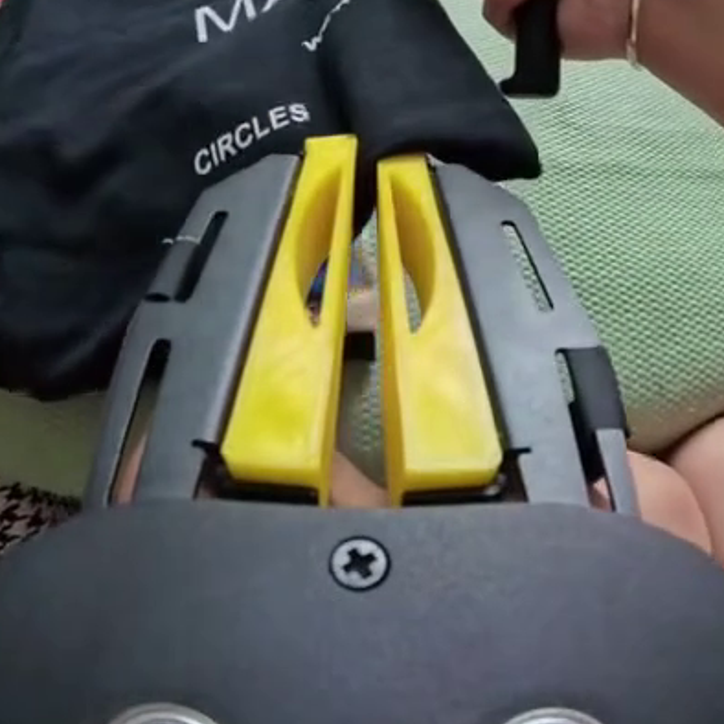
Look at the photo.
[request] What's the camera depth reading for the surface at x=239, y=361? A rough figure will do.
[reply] Approximately 0.08 m.
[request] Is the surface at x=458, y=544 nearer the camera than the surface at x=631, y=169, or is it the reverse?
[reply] The nearer one is the surface at x=458, y=544.
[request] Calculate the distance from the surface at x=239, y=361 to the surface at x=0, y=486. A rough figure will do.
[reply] I'd say 0.48 m.
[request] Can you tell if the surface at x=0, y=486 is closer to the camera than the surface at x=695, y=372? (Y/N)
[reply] N.
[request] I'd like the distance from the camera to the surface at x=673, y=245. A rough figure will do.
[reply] Roughly 0.39 m.
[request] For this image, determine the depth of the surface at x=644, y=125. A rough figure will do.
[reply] I'd estimate 0.43 m.
